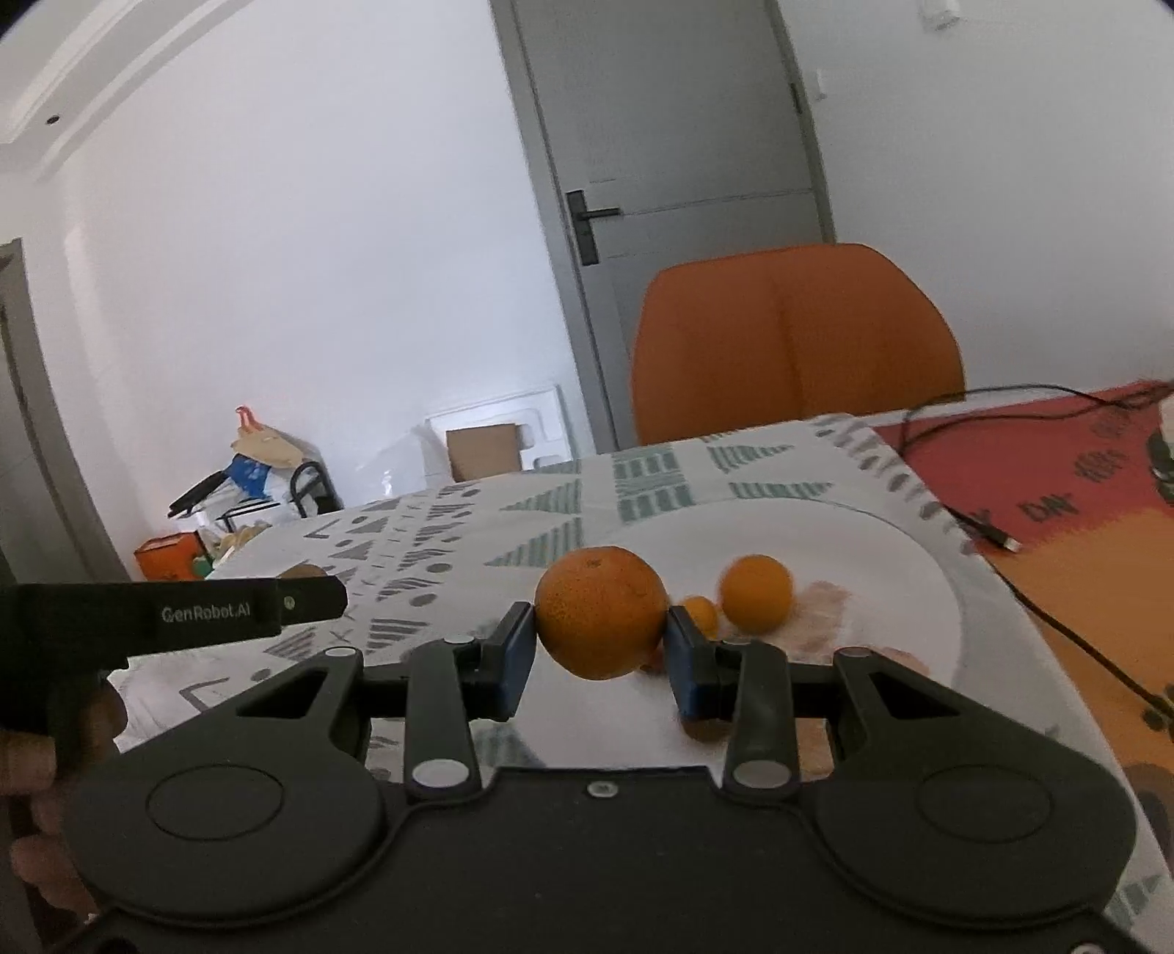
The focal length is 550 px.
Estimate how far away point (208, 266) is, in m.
1.559
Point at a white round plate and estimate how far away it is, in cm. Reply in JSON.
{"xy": [577, 723], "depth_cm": 21.4}
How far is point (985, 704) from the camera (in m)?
0.178
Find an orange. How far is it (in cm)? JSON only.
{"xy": [601, 604], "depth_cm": 12.2}
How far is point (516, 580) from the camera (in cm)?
36.2
